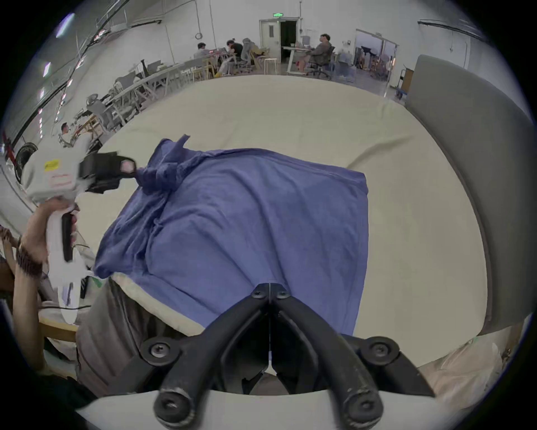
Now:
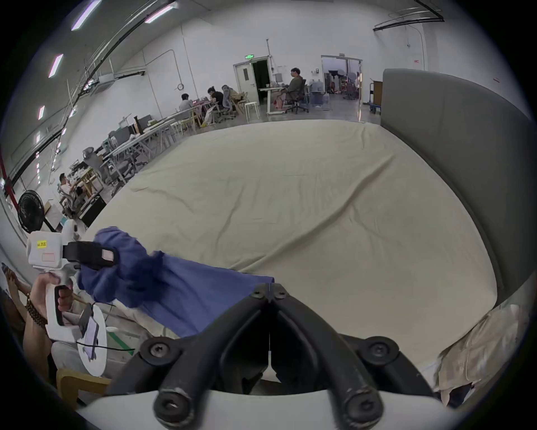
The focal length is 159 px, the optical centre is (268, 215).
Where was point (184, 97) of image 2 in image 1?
[200, 45]
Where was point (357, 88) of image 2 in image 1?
[387, 71]
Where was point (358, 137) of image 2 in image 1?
[378, 108]
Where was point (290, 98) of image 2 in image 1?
[314, 61]
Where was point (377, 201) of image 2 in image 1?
[387, 170]
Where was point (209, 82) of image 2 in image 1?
[230, 34]
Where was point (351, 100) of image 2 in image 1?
[379, 80]
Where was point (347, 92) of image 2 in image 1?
[376, 71]
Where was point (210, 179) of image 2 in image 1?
[208, 118]
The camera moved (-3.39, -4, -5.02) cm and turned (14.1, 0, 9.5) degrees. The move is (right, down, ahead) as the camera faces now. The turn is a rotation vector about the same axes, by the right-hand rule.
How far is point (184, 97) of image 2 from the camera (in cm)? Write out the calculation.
Match in image 1: (200, 45)
Lens distortion: too large to triangulate
Depth by eye ≈ 355.5 cm
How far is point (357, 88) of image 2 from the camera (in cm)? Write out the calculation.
Match in image 1: (387, 71)
Lens distortion: too large to triangulate
Depth by eye ≈ 456.7 cm
